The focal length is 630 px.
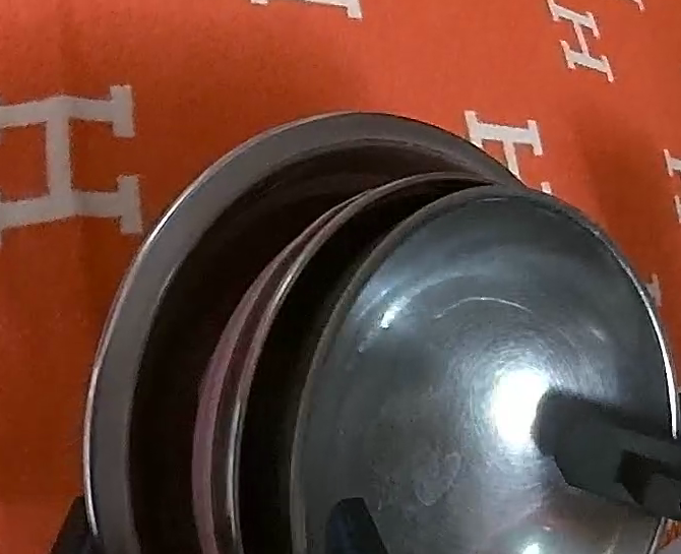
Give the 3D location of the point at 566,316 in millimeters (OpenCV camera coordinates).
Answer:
(56, 8, 147)

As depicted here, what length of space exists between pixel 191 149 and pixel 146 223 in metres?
0.03

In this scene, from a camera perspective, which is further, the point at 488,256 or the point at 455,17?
the point at 455,17

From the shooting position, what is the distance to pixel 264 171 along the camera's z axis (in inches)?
4.85

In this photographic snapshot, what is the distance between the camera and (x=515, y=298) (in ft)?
0.47

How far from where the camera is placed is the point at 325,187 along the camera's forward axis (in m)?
0.14

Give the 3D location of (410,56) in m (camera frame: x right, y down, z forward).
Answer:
(0.029, -0.084, 0.228)

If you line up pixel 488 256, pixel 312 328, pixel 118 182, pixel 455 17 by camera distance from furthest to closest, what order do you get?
pixel 455 17, pixel 118 182, pixel 488 256, pixel 312 328

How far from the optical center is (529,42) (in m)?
0.28

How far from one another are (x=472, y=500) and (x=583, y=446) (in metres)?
0.03

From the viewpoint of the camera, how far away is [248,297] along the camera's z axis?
0.11 m

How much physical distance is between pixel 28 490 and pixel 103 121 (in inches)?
3.93

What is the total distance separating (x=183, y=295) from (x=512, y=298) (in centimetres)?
7.7

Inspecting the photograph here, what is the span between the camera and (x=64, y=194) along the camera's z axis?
0.15m

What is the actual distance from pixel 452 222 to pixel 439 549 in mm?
75

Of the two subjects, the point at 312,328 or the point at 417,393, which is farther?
the point at 417,393

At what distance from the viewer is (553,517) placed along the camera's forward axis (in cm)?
14.6

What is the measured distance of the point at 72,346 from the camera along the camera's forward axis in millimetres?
144

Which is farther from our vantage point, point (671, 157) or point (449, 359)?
point (671, 157)

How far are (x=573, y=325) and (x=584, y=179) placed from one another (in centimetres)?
15.2

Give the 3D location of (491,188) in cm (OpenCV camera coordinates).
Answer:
(3.1, -1.8, 12.5)

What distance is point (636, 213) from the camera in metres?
0.30

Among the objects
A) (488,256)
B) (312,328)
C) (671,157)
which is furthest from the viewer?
(671,157)
